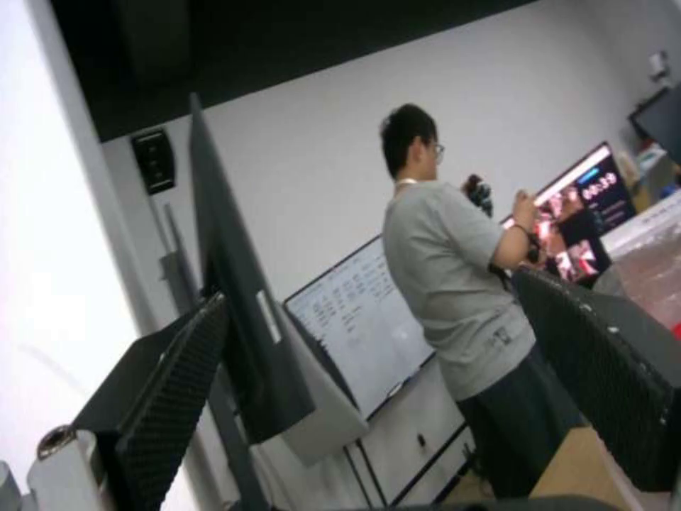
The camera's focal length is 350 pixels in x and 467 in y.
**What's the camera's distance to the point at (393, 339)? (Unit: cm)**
280.0 cm

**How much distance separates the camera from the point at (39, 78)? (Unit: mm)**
683 mm

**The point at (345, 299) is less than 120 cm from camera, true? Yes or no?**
no

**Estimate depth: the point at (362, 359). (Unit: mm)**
2673 mm

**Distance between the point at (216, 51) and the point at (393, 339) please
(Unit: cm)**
255.9 cm

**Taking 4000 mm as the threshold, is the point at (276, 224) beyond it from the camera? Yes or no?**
no

